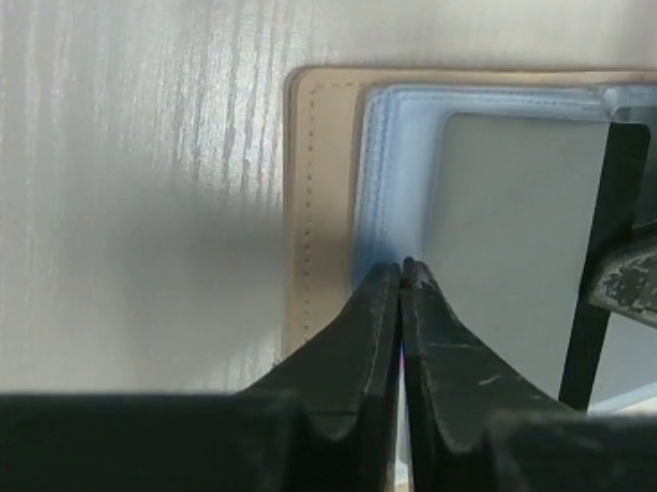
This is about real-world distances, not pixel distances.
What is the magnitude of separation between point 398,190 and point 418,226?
0.41 inches

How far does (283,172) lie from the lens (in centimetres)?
13.9

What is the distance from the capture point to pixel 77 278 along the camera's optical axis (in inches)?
5.00

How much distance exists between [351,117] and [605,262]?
0.250 ft

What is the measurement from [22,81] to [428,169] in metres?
0.079

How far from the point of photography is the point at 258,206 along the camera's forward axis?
0.456 ft

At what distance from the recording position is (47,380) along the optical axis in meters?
0.130

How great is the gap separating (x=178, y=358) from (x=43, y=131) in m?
0.050

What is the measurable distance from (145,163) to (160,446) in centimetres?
9.8

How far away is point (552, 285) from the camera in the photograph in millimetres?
174

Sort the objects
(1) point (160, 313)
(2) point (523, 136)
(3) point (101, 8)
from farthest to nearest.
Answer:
1. (2) point (523, 136)
2. (1) point (160, 313)
3. (3) point (101, 8)

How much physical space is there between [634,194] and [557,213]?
0.027 m

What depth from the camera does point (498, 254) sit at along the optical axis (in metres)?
0.164

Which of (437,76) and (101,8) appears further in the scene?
(437,76)

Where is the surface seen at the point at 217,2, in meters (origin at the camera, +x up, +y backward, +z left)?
(0.043, -0.124, 0.020)

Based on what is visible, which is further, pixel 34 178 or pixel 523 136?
pixel 523 136

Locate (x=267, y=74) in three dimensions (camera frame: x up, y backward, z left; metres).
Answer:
(0.033, -0.132, 0.011)

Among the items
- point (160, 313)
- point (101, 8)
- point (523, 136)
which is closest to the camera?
point (101, 8)

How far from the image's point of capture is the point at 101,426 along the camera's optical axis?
1.40 inches

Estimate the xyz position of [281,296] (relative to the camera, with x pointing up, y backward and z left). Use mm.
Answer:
(-10, -147, 9)

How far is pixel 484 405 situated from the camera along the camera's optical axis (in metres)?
0.075

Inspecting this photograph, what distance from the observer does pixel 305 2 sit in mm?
131

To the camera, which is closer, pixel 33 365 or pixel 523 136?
pixel 33 365
